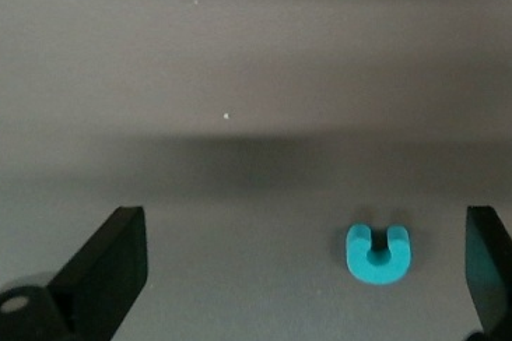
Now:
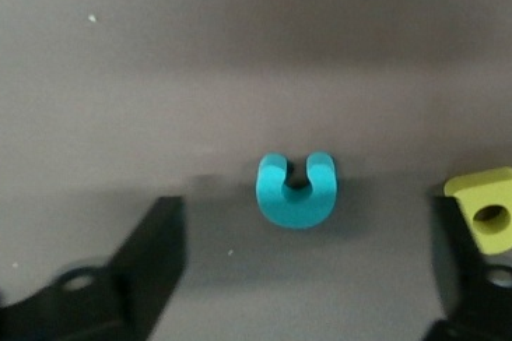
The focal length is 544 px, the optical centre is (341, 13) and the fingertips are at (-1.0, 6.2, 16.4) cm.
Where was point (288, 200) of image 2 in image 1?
[371, 260]
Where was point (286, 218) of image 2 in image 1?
[368, 275]
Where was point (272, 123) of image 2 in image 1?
[358, 200]
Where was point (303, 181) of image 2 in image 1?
[383, 245]
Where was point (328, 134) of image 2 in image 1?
[405, 214]
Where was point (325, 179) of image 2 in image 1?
[401, 248]
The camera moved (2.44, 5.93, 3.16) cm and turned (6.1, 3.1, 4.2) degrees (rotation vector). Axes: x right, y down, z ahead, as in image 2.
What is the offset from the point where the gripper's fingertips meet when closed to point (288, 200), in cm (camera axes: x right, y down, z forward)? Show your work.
In image 1: (371, 260)
Lens distortion: small
With the camera's turn undone = (371, 260) rotated by (-6.1, -3.1, -4.2) degrees = (364, 331)
Disparity in y = 331 - 200 = 131 px
Pixels from centre = 331 - 13 = 318 px
Depth = (focal length * move down - pixels from centre * move ahead) / disparity = (544 * 5.93 - 318 * 3.16) / 131 = (3225.92 - 1004.88) / 131 = 2221.04 / 131 = 17.0 cm
Right of the camera = (x - centre x) * depth / focal length = (288 - 341) * 17.0 / 544 = -1.7 cm
Down from the camera = (y - centre y) * depth / focal length = (200 - 13) * 17.0 / 544 = 5.8 cm
Offset = (right, down, depth) - fingertips = (-1.7, 5.8, 17.0) - (-1.0, 6.2, 16.4) = (-0.7, -0.4, 0.6) cm
Would the fingertips close on that exact spot? maybe
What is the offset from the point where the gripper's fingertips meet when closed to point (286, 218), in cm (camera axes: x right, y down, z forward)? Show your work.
In image 1: (368, 275)
Lens distortion: small
With the camera's turn undone = (368, 275) rotated by (-6.1, -3.1, -4.2) degrees = (362, 348)
Disparity in y = 348 - 218 = 130 px
Pixels from centre = 348 - 13 = 335 px
Depth = (focal length * move down - pixels from centre * move ahead) / disparity = (544 * 5.93 - 335 * 3.16) / 130 = (3225.92 - 1058.6) / 130 = 2167.32 / 130 = 16.7 cm
Right of the camera = (x - centre x) * depth / focal length = (286 - 341) * 16.7 / 544 = -1.7 cm
Down from the camera = (y - centre y) * depth / focal length = (218 - 13) * 16.7 / 544 = 6.3 cm
Offset = (right, down, depth) - fingertips = (-1.7, 6.3, 16.7) - (-1.0, 6.2, 16.4) = (-0.7, 0.1, 0.3) cm
Would the fingertips close on that exact spot? yes
